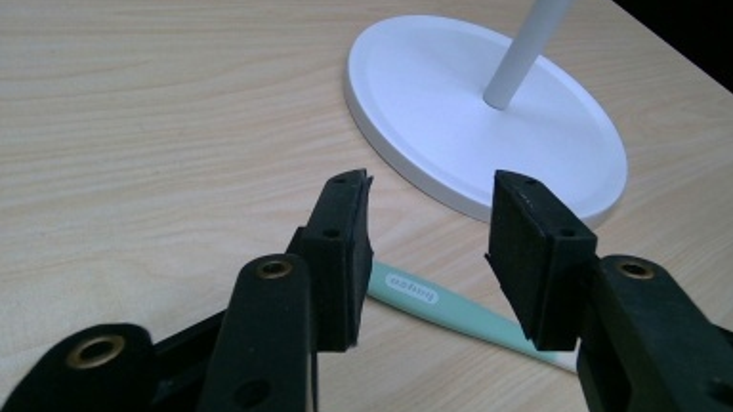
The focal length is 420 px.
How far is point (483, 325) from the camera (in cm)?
18.2
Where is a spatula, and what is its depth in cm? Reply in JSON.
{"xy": [449, 308], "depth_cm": 18.0}
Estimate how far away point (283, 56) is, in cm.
26.7
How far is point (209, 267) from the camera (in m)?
0.17
